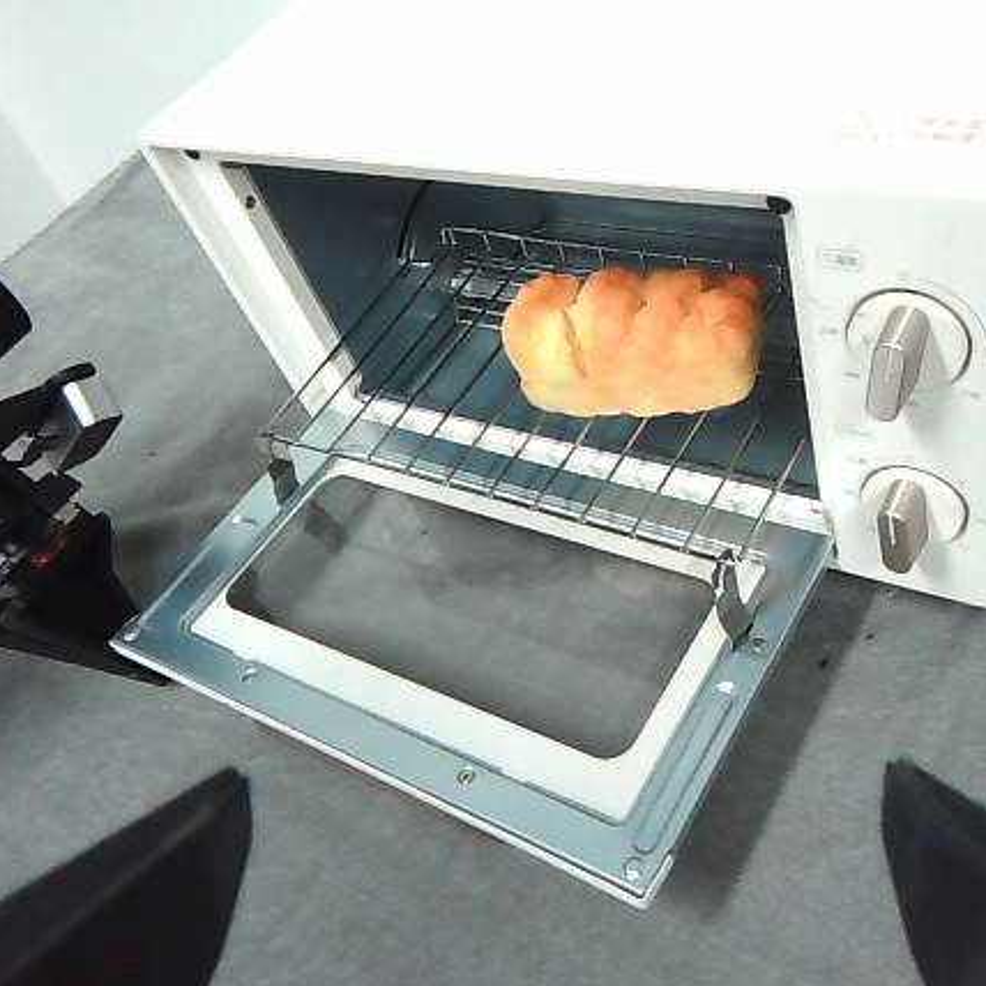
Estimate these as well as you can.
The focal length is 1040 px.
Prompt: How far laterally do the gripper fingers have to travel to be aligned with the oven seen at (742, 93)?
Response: right 5.5 cm

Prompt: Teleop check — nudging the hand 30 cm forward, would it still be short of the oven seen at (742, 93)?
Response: no

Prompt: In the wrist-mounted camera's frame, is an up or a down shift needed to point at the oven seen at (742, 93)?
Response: up

